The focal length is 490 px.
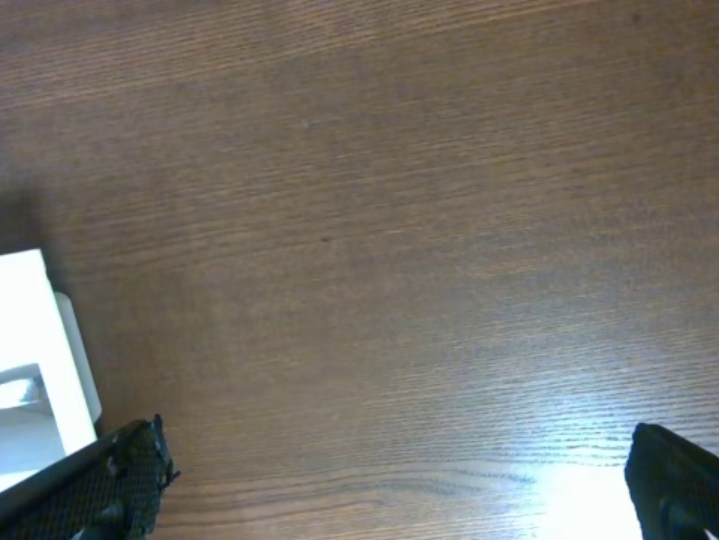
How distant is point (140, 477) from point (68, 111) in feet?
0.958

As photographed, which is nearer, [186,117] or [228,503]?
[186,117]

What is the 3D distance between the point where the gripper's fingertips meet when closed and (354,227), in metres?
0.209

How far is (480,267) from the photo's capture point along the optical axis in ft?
0.944

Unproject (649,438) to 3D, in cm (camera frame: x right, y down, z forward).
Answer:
(5.2, 3.1, 8.4)

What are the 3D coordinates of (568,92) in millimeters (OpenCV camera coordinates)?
(120, -102, 271)

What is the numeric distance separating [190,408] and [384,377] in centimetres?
12.7

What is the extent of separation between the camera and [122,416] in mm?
327

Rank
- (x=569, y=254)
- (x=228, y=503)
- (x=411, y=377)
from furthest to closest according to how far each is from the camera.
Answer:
(x=228, y=503)
(x=411, y=377)
(x=569, y=254)

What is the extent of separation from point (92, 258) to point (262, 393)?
13.7 centimetres

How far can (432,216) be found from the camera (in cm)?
28.8

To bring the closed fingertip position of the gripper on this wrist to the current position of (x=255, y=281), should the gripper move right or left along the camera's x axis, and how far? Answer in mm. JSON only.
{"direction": "left", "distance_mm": 70}

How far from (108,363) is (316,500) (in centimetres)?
16.1

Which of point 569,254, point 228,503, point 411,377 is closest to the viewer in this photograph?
point 569,254

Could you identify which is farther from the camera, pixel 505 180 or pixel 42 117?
pixel 42 117

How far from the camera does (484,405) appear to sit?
0.297 metres

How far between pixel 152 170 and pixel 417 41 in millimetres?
177

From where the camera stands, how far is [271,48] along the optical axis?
0.948 ft

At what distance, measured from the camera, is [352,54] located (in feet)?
0.930

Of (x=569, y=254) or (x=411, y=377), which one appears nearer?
(x=569, y=254)

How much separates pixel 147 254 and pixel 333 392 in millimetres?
145

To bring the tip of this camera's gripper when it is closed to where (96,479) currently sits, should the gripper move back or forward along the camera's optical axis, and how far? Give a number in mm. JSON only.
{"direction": "back", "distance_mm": 17}

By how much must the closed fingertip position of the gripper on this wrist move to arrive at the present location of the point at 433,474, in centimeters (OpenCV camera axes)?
(4.1, 9.5, 21.1)

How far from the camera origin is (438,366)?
0.298m

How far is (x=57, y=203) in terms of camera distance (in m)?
0.316

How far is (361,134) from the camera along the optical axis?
0.944 feet

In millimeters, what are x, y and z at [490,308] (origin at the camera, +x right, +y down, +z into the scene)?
(80, 23, 290)
